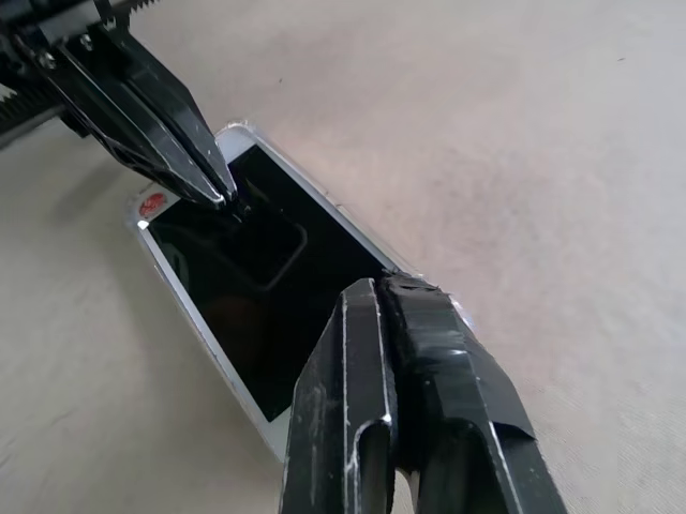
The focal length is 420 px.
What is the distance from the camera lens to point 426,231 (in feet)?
0.456

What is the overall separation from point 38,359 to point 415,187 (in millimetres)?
149

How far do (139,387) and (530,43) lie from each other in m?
0.193

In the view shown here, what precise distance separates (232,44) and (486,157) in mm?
139

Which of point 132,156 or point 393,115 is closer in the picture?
point 132,156

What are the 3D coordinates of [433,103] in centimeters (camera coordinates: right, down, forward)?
(3.7, -6.0, 16.4)

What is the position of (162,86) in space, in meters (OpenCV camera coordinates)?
(-0.058, -0.057, 0.139)

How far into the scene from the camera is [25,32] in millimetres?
125

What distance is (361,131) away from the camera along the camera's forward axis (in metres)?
0.164

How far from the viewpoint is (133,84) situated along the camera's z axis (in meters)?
0.136

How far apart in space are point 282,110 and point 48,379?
0.135 meters

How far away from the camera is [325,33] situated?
0.197 meters

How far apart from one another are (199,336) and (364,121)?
101 mm

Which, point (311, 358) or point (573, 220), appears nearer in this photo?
point (311, 358)

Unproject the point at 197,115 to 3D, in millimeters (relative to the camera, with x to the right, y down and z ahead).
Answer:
(-47, -47, 140)

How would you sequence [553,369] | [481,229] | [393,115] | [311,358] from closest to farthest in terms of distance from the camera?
1. [311,358]
2. [553,369]
3. [481,229]
4. [393,115]

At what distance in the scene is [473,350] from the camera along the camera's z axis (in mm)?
65

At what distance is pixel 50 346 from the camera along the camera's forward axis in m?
0.153

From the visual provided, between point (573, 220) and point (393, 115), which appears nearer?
point (573, 220)

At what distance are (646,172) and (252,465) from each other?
0.148 m

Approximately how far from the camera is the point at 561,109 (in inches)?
5.90

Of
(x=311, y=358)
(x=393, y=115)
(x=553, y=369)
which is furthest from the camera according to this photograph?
(x=393, y=115)

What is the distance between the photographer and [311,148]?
0.539 ft
